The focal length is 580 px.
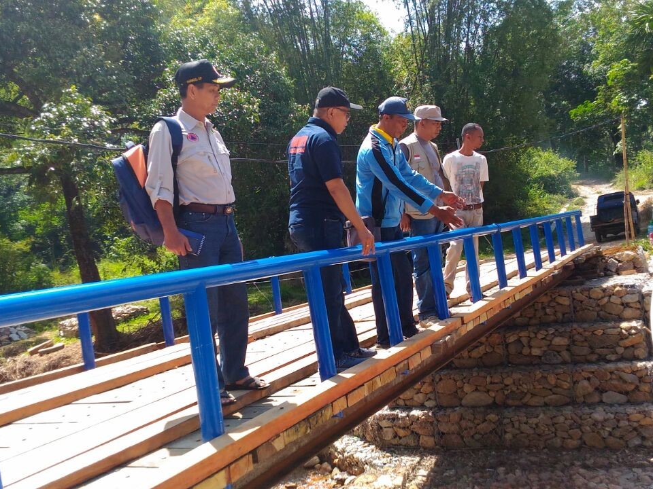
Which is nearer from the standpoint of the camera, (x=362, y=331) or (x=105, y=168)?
(x=362, y=331)

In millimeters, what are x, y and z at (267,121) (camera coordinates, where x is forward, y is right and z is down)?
(14880, -1490, -3123)

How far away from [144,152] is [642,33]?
64.6 ft

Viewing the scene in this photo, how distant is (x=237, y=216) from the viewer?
1672cm

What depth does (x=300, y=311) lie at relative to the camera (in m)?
6.50

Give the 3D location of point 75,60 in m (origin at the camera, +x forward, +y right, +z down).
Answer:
(11.76, -4.97, -3.65)

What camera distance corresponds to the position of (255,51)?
50.8ft

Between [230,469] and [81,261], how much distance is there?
12.0 meters

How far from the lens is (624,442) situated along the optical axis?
314 inches

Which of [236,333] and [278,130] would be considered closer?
[236,333]

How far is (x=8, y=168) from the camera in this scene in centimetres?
1310

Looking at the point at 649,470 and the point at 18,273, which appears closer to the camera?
the point at 649,470

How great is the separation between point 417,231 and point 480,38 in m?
18.5

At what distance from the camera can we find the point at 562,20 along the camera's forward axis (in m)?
25.7

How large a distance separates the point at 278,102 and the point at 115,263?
1022 centimetres

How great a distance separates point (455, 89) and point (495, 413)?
14394mm

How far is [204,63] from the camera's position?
2.78 m

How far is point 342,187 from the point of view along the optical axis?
3153 mm

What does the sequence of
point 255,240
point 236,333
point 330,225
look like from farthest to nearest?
point 255,240 → point 330,225 → point 236,333

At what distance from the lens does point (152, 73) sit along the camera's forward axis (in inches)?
547

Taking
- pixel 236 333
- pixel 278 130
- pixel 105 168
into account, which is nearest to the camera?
pixel 236 333

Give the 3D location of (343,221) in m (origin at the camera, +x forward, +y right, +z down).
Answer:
(3.67, 0.11, -0.15)

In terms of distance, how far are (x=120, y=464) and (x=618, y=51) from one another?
111ft
